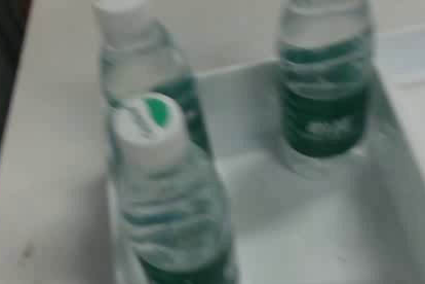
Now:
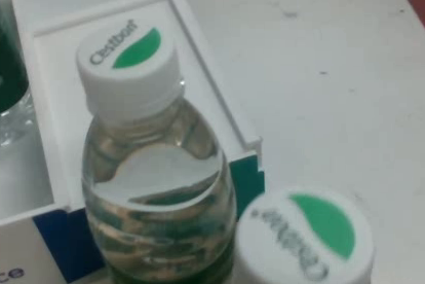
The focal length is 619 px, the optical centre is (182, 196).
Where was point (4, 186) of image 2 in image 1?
[337, 222]
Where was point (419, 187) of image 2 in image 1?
out of view
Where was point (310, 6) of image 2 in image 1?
out of view
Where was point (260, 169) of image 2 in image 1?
out of view
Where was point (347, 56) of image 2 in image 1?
out of view
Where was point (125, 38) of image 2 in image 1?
out of view
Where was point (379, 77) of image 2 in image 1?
out of view
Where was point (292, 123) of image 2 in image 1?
out of view
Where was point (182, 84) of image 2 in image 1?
out of view
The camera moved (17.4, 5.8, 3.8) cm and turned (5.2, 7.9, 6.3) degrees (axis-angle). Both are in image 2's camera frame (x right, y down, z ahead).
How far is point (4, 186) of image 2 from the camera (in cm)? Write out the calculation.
Match in image 1: (337, 222)
Lens distortion: small
With the camera's turn undone = (337, 222) rotated by (-5.2, -7.9, -6.3) degrees = (255, 265)
Disparity in x = 255 - 4 = 251 px
Pixels from centre = 255 - 182 = 73 px
Depth = (focal length * move right - pixels from centre * move ahead) / disparity = (619 * 17.4 - 73 * 3.8) / 251 = (10770.6 - 277.4) / 251 = 10493.2 / 251 = 41.8 cm
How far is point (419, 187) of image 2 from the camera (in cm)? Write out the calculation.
Match in image 1: out of view, so can't triangulate
Estimated depth ~ 38.2 cm
